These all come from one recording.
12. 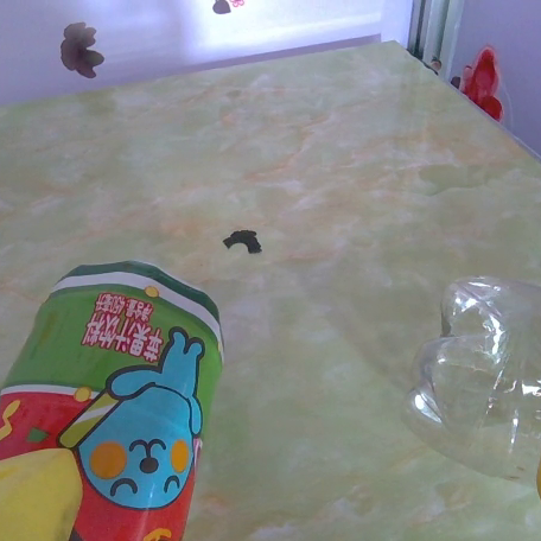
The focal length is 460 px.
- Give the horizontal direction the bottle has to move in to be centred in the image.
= right
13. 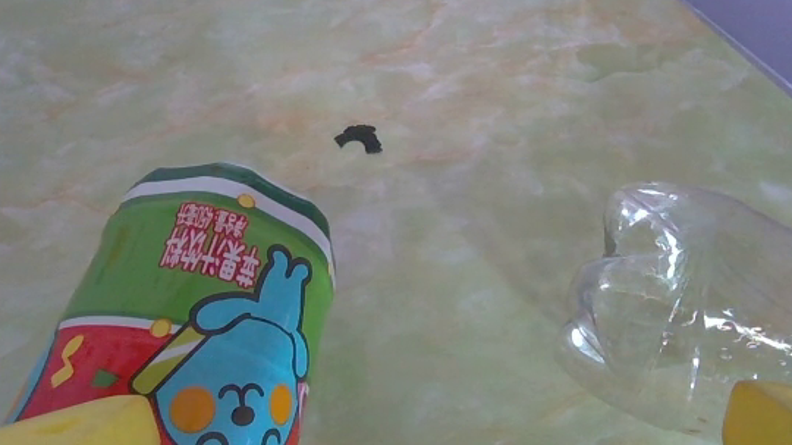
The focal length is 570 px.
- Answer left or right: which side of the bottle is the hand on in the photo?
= right
